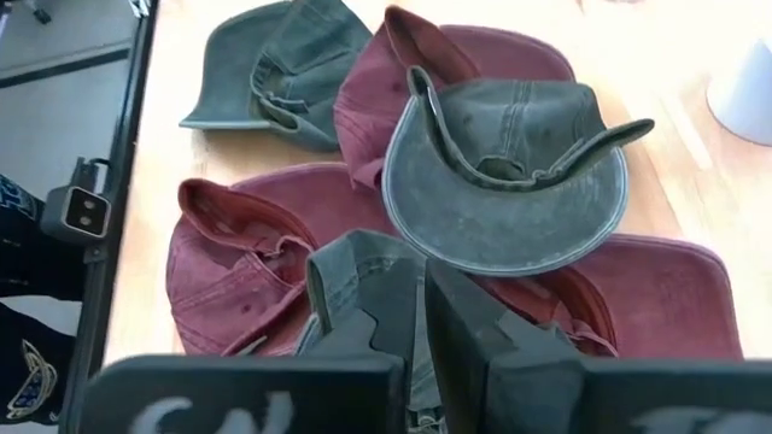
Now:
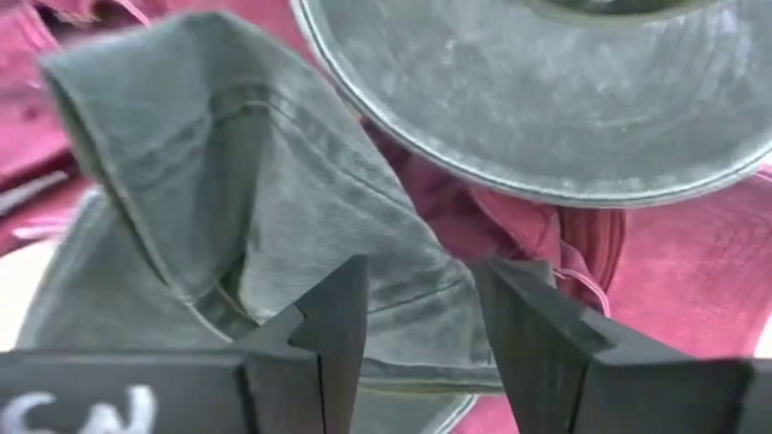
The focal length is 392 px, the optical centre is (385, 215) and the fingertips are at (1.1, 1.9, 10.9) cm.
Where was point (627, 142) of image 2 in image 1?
[552, 240]
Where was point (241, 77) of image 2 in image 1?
[368, 256]
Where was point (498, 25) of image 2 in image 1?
[482, 207]
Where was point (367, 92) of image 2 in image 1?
[428, 246]
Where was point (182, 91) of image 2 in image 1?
[348, 264]
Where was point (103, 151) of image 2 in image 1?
[325, 289]
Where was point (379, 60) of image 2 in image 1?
[430, 232]
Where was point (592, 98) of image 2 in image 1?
[534, 226]
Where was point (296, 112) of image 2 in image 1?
[396, 264]
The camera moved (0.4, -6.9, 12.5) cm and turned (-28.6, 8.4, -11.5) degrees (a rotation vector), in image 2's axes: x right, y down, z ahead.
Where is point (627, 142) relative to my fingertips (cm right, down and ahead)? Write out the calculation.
Match in image 1: (552, 240)
Lens distortion: small
Corrected for the turn = (552, 240) rotated by (28.6, -8.4, 11.5) degrees = (509, 68)
Shift in x = 509 - 627 = -118 px
Pixels from centre = 509 - 385 = 124 px
Depth = (focal length · move right - pixels from centre · move ahead) / shift = (392 · 0.4 - 124 · 12.5) / (-118) = (156.8 - 1550) / (-118) = -1393.2 / (-118) = 11.8 cm
Right of the camera = (x - centre x) · depth / focal length = (627 - 385) · 11.8 / 392 = 7.3 cm
Down from the camera = (y - centre y) · depth / focal length = (142 - 215) · 11.8 / 392 = -2.2 cm
Offset = (right, down, depth) - fingertips = (7.3, -2.2, 11.8) - (1.1, 1.9, 10.9) = (6.2, -4.1, 0.9) cm
Between the fingers? no
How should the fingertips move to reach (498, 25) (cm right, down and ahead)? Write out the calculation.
Match in image 1: (482, 207)
Lens distortion: small
Corrected for the turn = (482, 207) rotated by (28.6, -8.4, 11.5) degrees = (452, 13)
Shift in x = 452 - 498 = -46 px
Pixels from centre = 452 - 385 = 67 px
Depth = (focal length · move right - pixels from centre · move ahead) / shift = (392 · 0.4 - 67 · 12.5) / (-46) = (156.8 - 837.5) / (-46) = -680.7 / (-46) = 14.8 cm
Right of the camera = (x - centre x) · depth / focal length = (498 - 385) · 14.8 / 392 = 4.3 cm
Down from the camera = (y - centre y) · depth / focal length = (25 - 215) · 14.8 / 392 = -7.2 cm
Offset = (right, down, depth) - fingertips = (4.3, -7.2, 14.8) - (1.1, 1.9, 10.9) = (3.2, -9.1, 3.9) cm
Between the fingers? no
